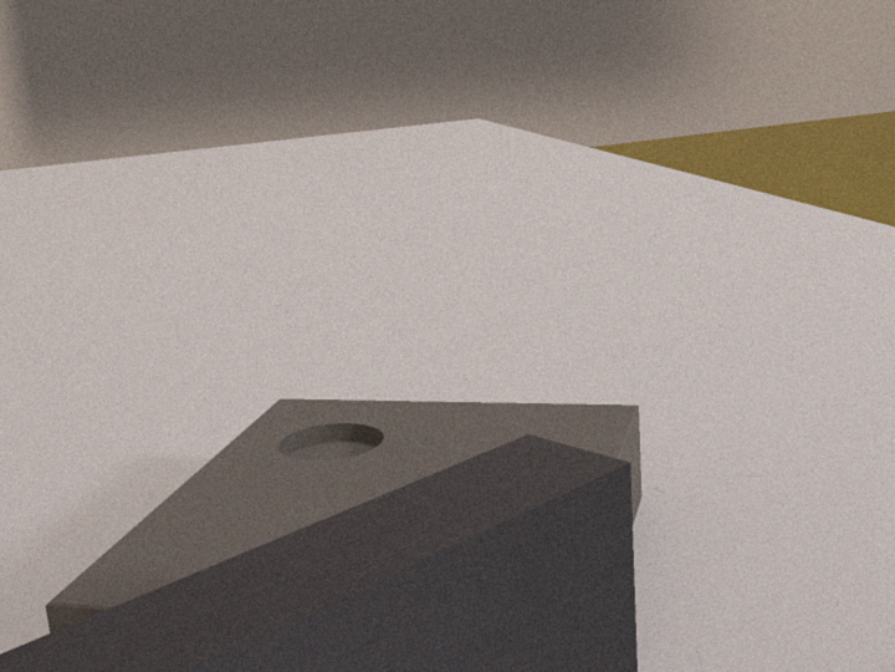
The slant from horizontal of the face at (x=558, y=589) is 90 degrees.
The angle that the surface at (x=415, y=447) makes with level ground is 0 degrees.
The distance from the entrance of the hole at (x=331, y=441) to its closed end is 0.5 cm.
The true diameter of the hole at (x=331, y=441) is 2.8 cm.
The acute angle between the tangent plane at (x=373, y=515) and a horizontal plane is 0 degrees.
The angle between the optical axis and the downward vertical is 74 degrees.
